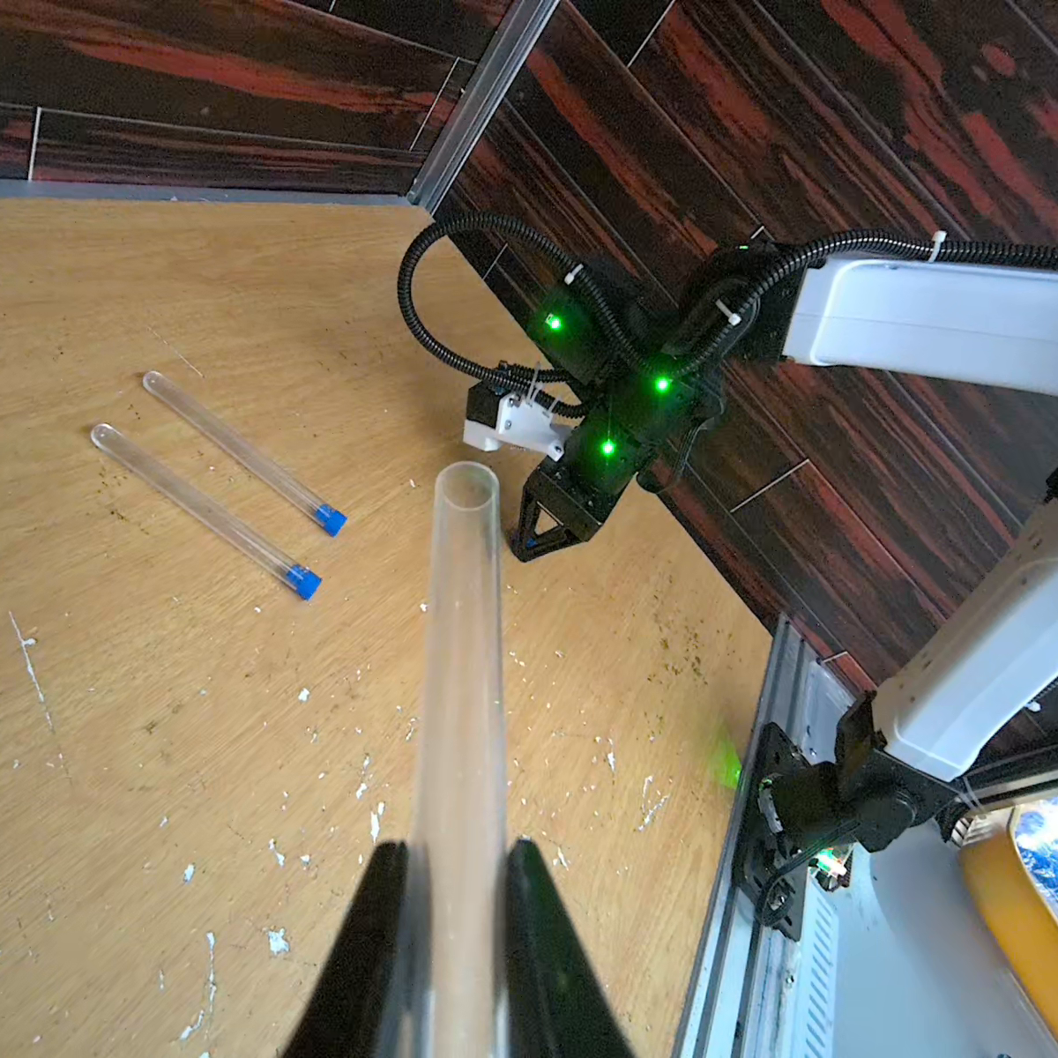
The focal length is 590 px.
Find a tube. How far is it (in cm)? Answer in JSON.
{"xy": [116, 446], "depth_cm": 36.8}
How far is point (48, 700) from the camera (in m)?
0.281
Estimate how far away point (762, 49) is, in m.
0.588
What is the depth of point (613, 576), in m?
0.620
